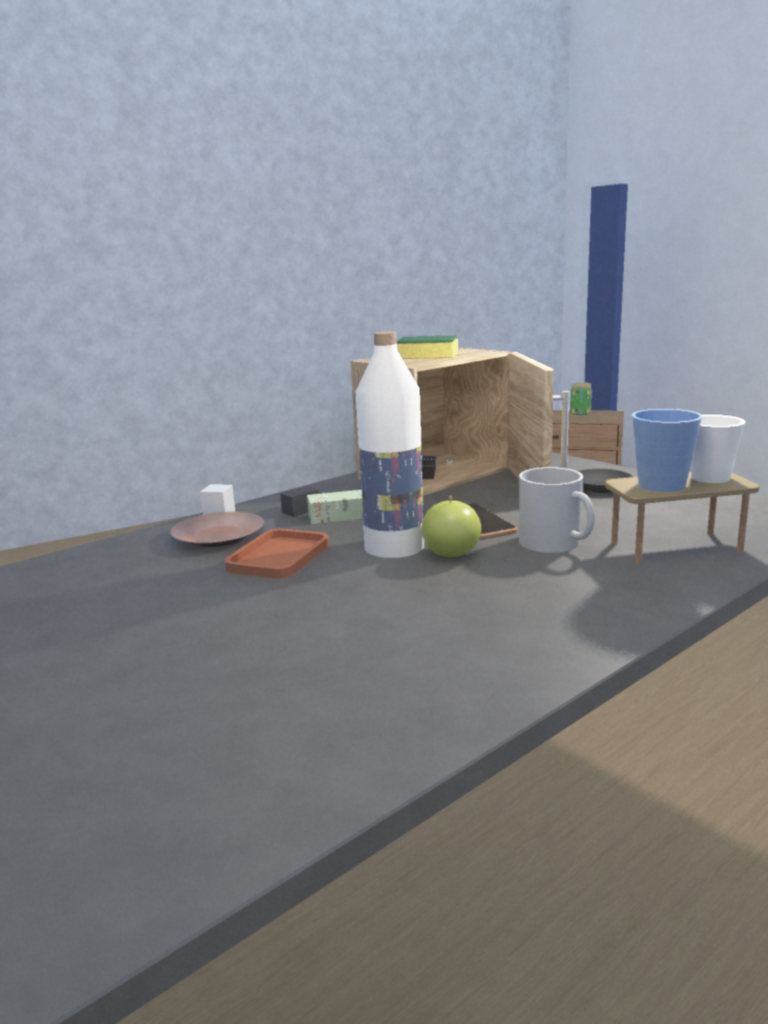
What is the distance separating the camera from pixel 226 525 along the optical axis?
1266mm

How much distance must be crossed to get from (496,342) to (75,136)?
7.862ft

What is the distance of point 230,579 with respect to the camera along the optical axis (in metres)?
1.064

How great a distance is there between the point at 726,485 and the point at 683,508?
0.685 feet

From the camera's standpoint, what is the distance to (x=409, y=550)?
3.656 feet

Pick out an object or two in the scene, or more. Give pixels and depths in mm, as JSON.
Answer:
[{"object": "cup", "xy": [716, 448], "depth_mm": 1041}, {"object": "bottle", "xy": [390, 453], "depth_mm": 1063}]

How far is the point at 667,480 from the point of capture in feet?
3.371

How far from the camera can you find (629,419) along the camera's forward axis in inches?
171.52

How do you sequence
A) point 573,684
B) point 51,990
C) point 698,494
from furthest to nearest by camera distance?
point 698,494 → point 573,684 → point 51,990

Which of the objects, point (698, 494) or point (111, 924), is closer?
point (111, 924)

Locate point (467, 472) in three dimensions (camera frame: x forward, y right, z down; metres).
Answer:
(1.494, 0.160, -0.076)

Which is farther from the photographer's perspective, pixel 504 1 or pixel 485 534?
pixel 504 1

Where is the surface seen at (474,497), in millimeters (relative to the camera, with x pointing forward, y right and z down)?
(1361, 158, -25)

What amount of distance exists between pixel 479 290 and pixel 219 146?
159.0 centimetres

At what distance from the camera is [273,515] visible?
1.318 m

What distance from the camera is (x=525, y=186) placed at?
4345 millimetres

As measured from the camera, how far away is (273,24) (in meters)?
3.532

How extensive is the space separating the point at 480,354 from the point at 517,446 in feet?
0.602
